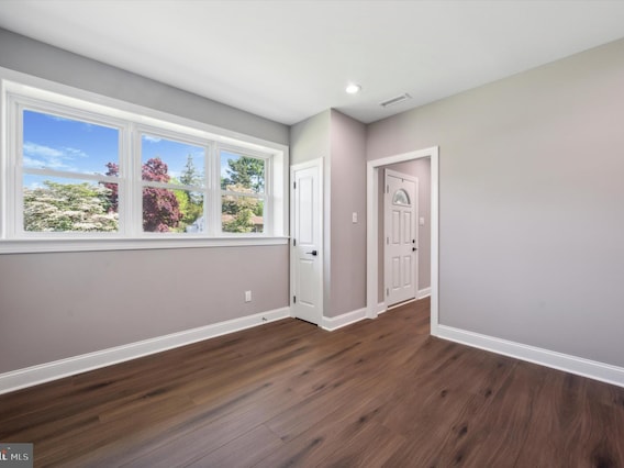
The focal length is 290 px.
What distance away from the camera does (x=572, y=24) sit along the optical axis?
7.00 ft

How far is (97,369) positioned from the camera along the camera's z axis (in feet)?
8.10

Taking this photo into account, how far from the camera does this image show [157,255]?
2.88 metres

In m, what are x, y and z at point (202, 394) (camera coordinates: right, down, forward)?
(-0.81, 1.19, 2.13)

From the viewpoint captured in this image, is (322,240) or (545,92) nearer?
(545,92)

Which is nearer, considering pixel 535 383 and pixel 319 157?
pixel 535 383

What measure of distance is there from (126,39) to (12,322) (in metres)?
2.35

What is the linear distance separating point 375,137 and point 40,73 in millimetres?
3443

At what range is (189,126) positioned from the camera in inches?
122

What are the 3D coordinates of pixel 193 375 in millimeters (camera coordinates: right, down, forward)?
(-994, 1188, 2419)

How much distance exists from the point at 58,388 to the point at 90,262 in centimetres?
98

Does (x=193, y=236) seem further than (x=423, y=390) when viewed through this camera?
Yes

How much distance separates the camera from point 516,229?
277cm

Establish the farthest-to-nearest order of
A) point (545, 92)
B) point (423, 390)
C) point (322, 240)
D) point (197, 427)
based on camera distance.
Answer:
point (322, 240) → point (545, 92) → point (423, 390) → point (197, 427)

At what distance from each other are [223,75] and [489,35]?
2302mm

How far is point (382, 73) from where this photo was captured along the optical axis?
9.08ft

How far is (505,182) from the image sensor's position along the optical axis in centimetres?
284

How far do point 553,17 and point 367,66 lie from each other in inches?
52.7

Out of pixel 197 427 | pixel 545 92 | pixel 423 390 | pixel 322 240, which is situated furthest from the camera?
pixel 322 240

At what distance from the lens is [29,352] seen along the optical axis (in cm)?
221

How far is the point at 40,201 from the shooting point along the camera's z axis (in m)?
2.38

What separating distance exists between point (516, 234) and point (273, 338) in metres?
2.69

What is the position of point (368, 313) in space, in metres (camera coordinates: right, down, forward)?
(0.78, 1.10, 3.98)
